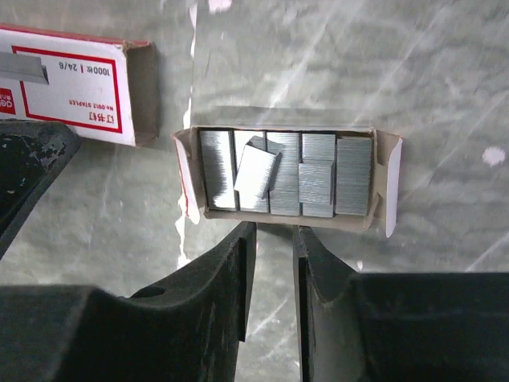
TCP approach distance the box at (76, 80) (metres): 0.03
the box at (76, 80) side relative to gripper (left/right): left
